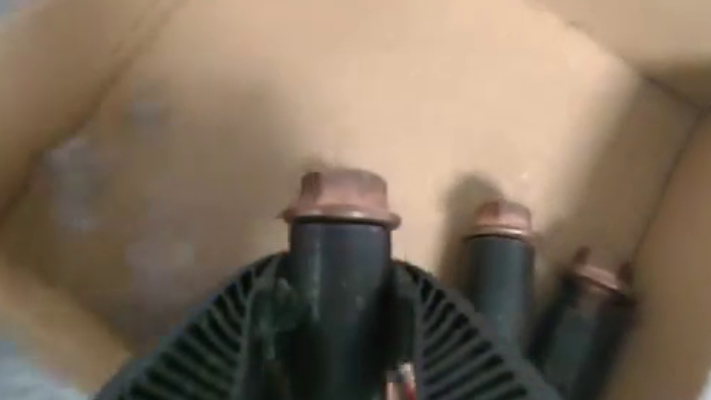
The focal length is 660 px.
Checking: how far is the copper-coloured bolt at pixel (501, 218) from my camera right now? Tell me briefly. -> Somewhere near 0.18 meters.
